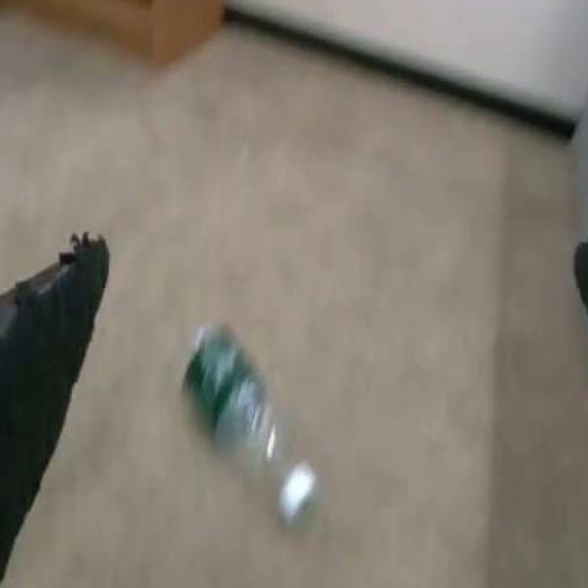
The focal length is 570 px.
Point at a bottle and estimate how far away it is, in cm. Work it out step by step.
Pixel: (247, 420)
Edges: (216, 445), (272, 413)
Apparent size = sqrt((272 - 216)^2 + (445 - 413)^2) = 64 px
True size ≈ 5.8 cm
Distance = focal length * true size / apparent size = 570 * 5.8 / 64 = 51.7 cm
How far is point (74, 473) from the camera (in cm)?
50.3
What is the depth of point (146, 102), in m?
1.030
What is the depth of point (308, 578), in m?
0.475
